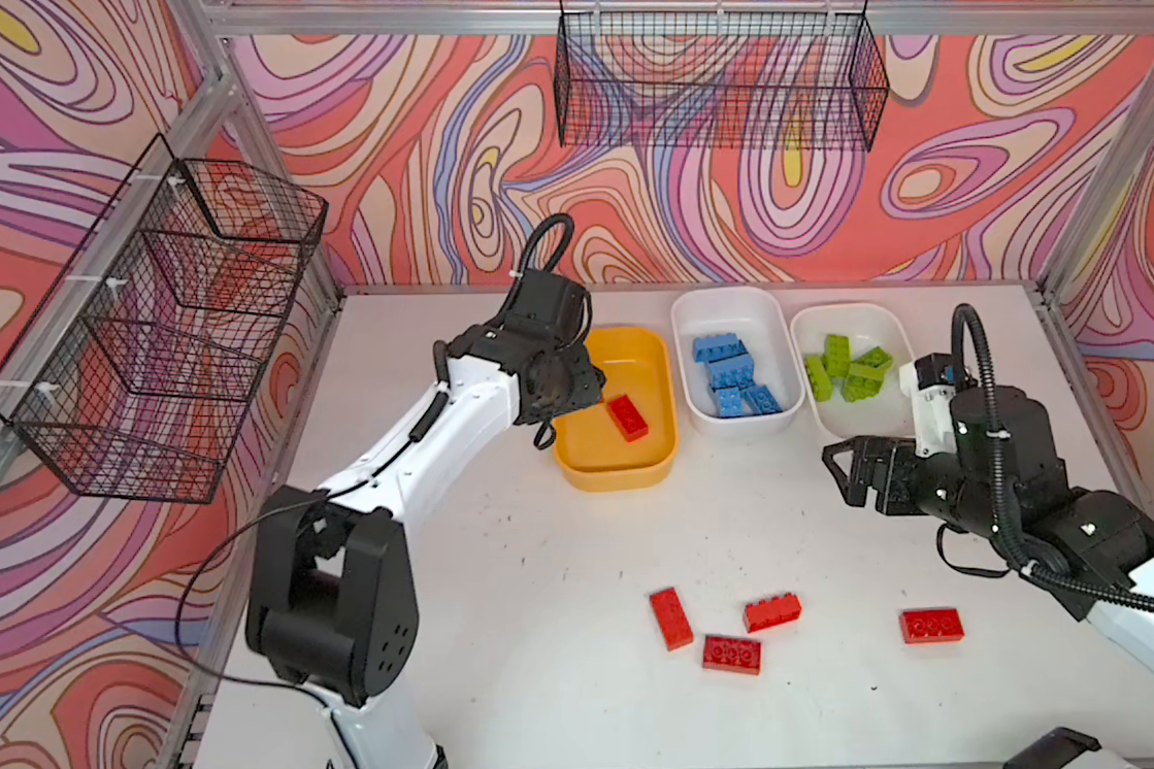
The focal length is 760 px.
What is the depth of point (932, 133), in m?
1.087
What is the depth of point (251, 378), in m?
0.734
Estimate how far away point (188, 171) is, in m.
0.845
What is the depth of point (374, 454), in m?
0.529
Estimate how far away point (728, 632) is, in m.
0.880
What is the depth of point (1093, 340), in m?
1.197
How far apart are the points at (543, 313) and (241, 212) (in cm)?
55.1
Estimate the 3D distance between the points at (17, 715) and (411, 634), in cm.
42.1
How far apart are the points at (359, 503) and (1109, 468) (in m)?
0.982
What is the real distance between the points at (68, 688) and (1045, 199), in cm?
136.1
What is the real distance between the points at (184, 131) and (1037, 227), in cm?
121.3
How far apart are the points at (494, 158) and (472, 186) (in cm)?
6.1
